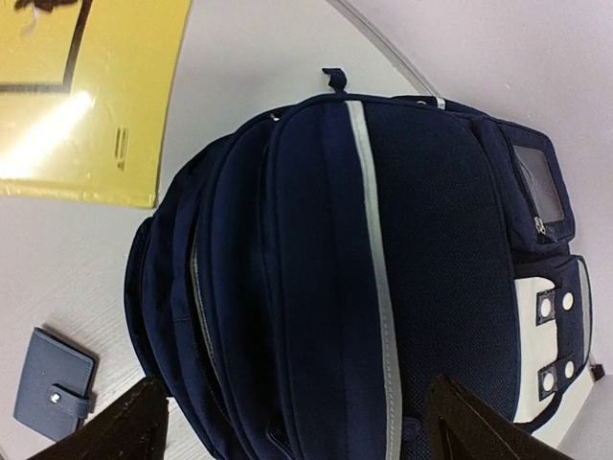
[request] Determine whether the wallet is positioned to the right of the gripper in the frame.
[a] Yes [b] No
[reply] b
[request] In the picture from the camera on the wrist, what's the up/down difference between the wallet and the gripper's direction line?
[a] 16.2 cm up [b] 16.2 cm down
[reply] b
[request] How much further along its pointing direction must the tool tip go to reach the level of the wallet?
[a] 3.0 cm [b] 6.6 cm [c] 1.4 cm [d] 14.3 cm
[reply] b
